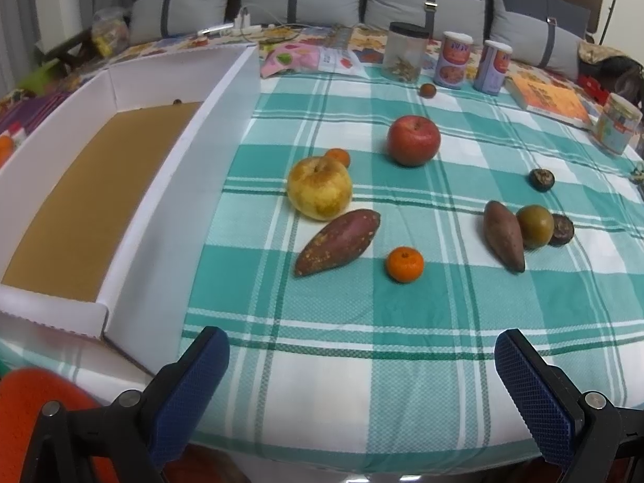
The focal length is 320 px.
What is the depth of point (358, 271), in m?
0.29
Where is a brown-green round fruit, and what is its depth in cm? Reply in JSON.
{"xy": [534, 218], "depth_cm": 31.3}
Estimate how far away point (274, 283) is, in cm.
27.7
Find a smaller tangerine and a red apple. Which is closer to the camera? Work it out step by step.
Smaller tangerine: pixel (406, 263), depth ≈ 27.9 cm
Red apple: pixel (412, 135), depth ≈ 37.4 cm
Compare the depths: 27.9 < 37.4
Answer: smaller tangerine
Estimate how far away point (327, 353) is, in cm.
24.0
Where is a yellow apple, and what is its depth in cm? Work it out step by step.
Position in the image: (318, 187)
Opposite edges: (286, 188), (351, 188)
Size in the image = 351 - 286 = 65 px
True size ≈ 6.4 cm
Depth = focal length * true size / size in the image = 320 * 6.4 / 65 = 31.5 cm
